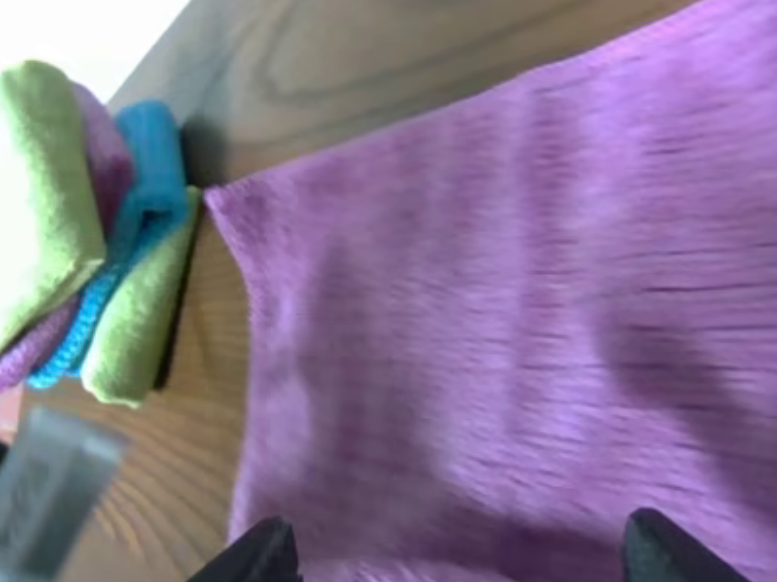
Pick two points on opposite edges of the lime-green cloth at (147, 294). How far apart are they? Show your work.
Real span ≈ 3.0 cm
Edges: (120, 285), (175, 303)
Apparent span = √((175 − 120)² + (303 − 285)²) = 58 px
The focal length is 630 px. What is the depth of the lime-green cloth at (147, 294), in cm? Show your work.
Depth = focal length × real span / apparent span = 630 × 3.0 / 58 = 32.6 cm
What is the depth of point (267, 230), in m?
0.28
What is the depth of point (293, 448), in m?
0.24
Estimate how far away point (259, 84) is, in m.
0.30
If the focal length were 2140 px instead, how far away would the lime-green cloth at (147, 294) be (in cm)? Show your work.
Depth = focal length × real span / apparent span = 2140 × 3.0 / 58 = 110.7 cm
